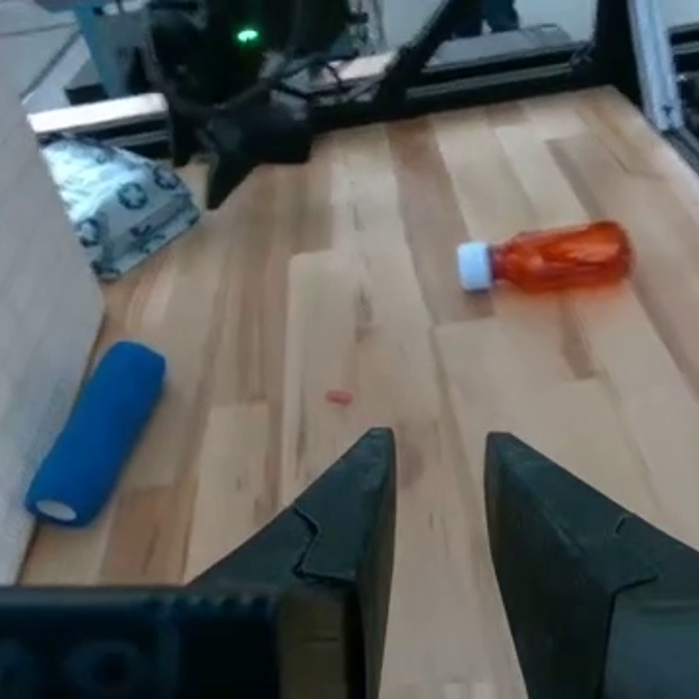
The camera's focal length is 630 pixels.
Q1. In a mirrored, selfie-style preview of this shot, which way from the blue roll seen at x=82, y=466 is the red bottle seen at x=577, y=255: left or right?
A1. left

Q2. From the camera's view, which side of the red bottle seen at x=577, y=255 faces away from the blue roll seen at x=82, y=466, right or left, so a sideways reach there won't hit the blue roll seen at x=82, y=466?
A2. right

